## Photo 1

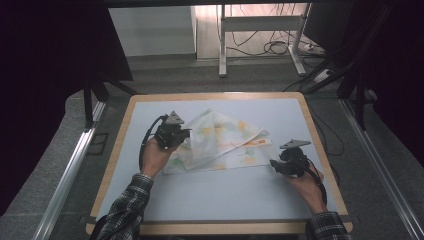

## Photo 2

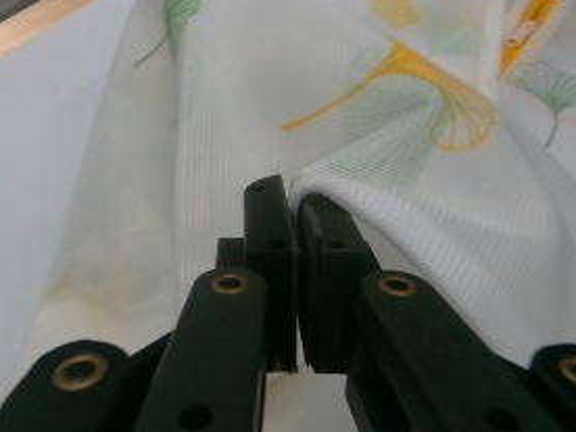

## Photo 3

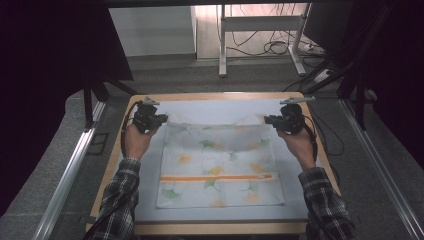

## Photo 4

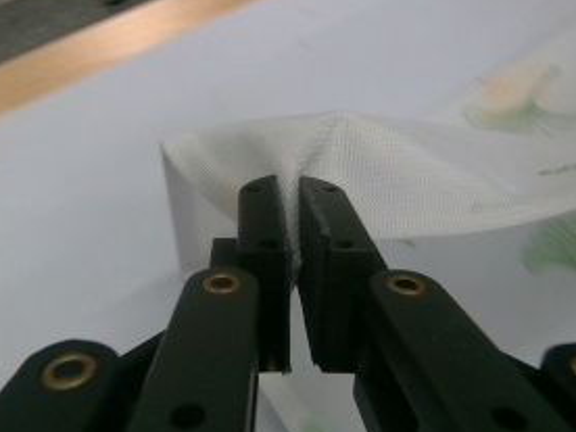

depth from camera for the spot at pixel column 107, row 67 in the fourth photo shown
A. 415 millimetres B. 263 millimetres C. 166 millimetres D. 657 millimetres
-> B. 263 millimetres
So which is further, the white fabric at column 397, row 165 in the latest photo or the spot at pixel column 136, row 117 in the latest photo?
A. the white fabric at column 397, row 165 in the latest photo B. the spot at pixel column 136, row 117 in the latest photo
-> B. the spot at pixel column 136, row 117 in the latest photo
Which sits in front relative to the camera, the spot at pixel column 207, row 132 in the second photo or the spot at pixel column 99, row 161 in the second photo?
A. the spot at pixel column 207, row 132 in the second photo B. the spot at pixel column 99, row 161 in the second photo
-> A. the spot at pixel column 207, row 132 in the second photo
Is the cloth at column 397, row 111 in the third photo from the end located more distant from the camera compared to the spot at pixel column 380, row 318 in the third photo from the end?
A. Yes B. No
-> A. Yes
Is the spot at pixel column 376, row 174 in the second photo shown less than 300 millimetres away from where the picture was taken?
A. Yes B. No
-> A. Yes
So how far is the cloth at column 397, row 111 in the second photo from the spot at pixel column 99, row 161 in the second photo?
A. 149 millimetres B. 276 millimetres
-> A. 149 millimetres
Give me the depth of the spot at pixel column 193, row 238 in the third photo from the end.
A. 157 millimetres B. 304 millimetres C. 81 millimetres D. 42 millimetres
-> A. 157 millimetres
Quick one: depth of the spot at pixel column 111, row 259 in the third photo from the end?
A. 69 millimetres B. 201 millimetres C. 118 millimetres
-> B. 201 millimetres
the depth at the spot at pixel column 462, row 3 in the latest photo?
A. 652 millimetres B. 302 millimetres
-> B. 302 millimetres
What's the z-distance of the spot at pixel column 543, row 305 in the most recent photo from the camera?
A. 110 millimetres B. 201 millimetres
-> B. 201 millimetres
